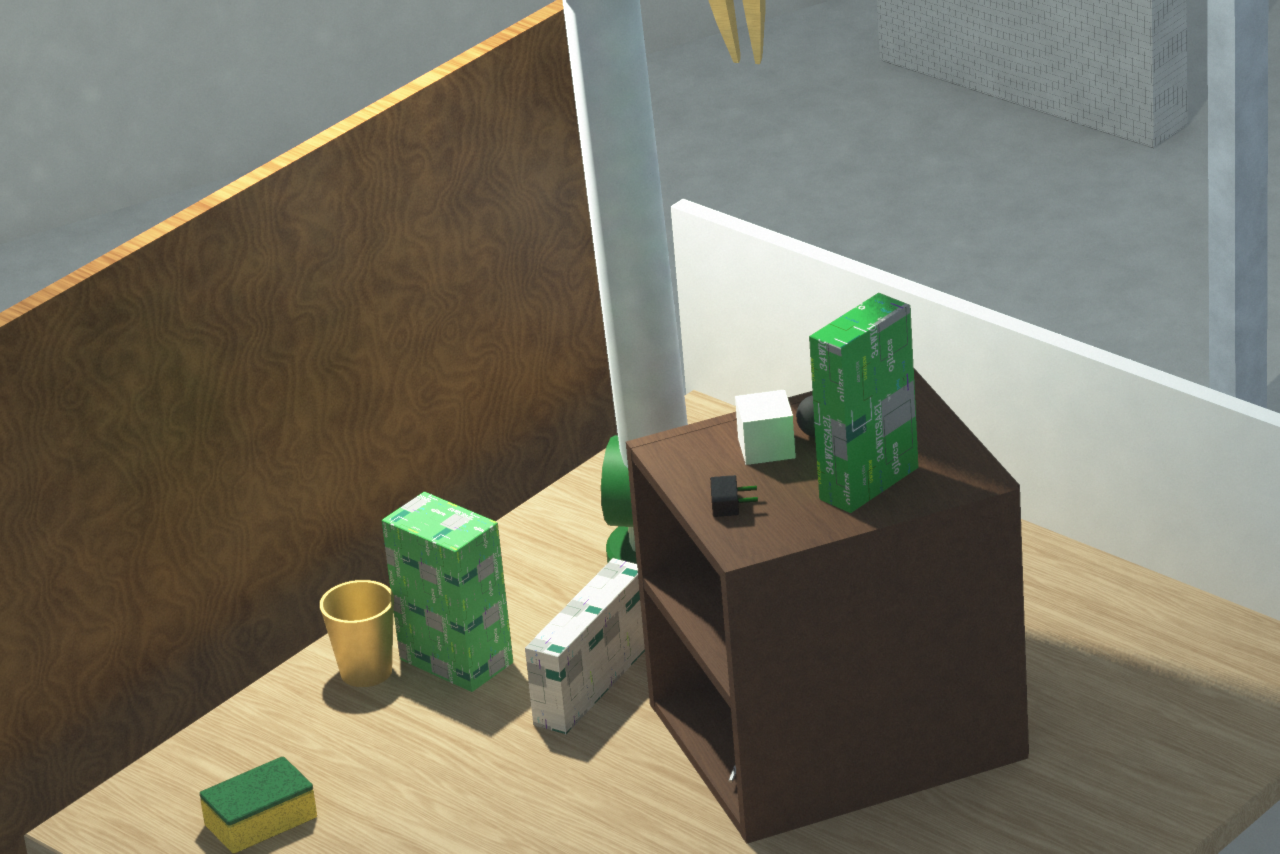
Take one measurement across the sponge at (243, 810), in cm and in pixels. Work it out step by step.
Real size ≈ 10.5 cm
Edge pixels: (207, 826), (310, 782)
Size in the image = √((310 - 207)² + (826 - 782)²) = 112 px
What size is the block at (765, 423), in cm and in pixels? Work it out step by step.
Real size ≈ 6.3 cm
Edge pixels: (761, 393), (770, 461)
Size in the image = √((770 - 761)² + (461 - 393)²) = 69 px
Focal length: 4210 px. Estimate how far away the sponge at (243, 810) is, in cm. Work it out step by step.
Depth = focal length · real size / size in the image = 4210 · 10.5 / 112 = 394.7 cm
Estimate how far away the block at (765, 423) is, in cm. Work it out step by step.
Depth = focal length · real size / size in the image = 4210 · 6.3 / 69 = 384.4 cm
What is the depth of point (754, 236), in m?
4.42
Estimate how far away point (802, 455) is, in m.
3.90
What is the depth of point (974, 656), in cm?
390.0
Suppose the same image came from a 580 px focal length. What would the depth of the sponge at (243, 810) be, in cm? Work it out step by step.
Depth = focal length · real size / size in the image = 580 · 10.5 / 112 = 54.4 cm
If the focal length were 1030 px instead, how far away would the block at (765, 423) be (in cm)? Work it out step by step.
Depth = focal length · real size / size in the image = 1030 · 6.3 / 69 = 94.0 cm
